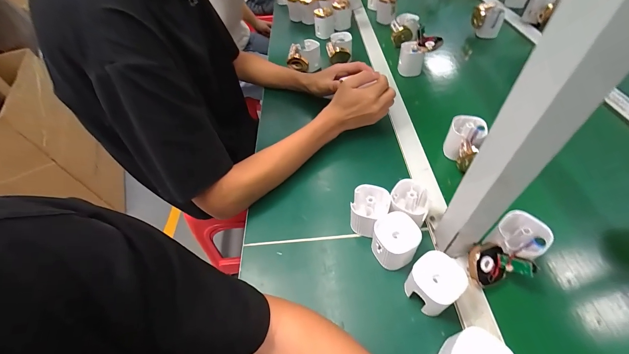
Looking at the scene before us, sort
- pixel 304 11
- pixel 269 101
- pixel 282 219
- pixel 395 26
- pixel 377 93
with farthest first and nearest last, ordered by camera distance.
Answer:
pixel 304 11 > pixel 395 26 > pixel 269 101 > pixel 377 93 > pixel 282 219

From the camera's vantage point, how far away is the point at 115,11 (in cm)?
29.7

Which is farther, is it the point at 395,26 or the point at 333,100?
the point at 395,26

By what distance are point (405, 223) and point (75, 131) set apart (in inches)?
57.35

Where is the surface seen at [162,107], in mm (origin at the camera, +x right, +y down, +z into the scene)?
(-194, -89, 340)

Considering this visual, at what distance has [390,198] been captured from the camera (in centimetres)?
38.6

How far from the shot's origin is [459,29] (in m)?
1.187

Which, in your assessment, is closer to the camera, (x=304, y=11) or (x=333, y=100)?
(x=333, y=100)

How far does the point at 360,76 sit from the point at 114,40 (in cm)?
36.8

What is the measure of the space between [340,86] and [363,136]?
112 millimetres

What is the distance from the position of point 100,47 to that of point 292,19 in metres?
0.823

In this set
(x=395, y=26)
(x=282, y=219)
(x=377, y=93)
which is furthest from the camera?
(x=395, y=26)

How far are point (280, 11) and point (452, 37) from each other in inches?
30.75

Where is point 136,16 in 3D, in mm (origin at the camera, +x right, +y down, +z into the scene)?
(-211, -191, 317)

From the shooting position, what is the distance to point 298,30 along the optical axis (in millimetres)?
1007

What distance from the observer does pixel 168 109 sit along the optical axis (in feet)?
1.136

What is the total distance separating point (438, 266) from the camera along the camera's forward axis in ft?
1.062

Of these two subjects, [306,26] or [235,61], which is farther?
[306,26]

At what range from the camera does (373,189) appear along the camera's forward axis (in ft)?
1.300

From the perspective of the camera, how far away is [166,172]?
1.206ft

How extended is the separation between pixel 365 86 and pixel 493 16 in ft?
1.836

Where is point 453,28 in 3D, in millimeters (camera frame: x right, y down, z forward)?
(616, -659, 1179)

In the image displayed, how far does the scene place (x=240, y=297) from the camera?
10.84 inches
